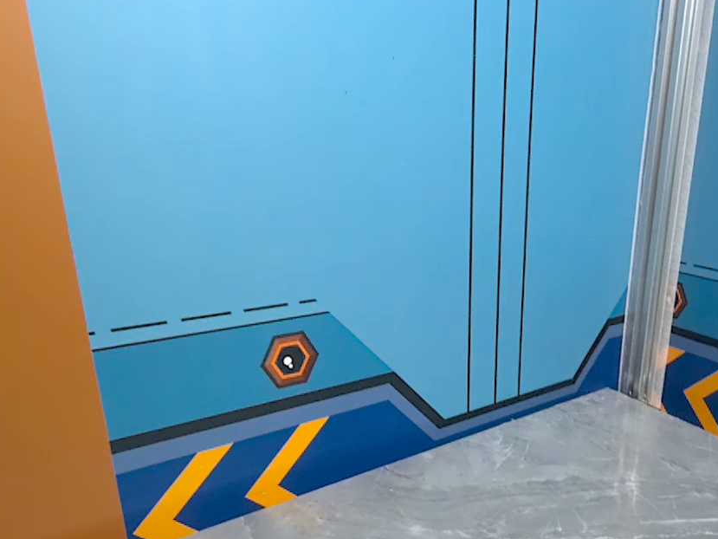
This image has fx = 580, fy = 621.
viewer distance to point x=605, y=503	452 mm
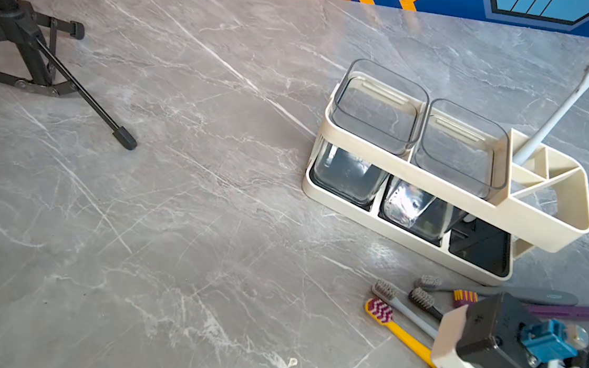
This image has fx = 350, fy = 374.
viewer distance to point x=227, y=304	295 mm
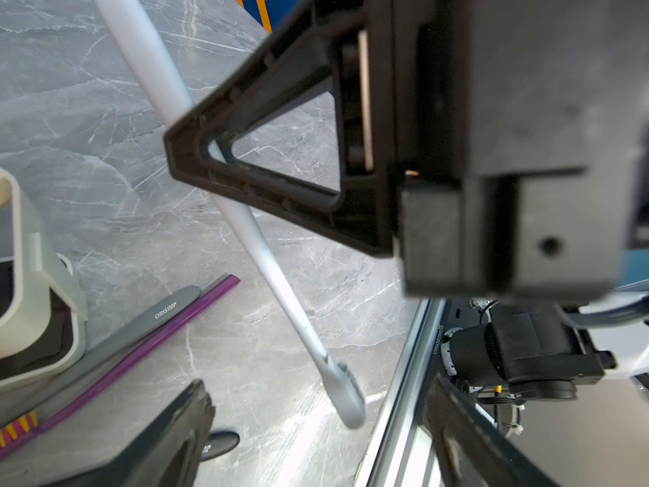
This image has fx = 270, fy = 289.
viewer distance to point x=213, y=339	244 mm
